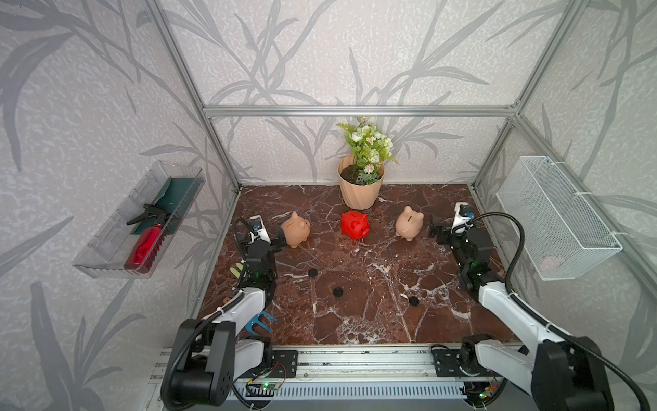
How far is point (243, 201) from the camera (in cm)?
116.5
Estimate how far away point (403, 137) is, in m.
1.080
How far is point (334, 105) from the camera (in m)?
0.967
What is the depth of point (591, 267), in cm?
65.9
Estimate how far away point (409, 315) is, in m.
0.842
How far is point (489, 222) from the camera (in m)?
1.151
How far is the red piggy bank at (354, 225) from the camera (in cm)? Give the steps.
Endpoints: (340, 225), (369, 225)
Physical span ≈ 11.1 cm
Apparent span = 369 − 340 = 29 px
Focal length ≈ 250 px
Depth = focal length × physical span / apparent span = 250 × 11.1 / 29 = 95.7 cm
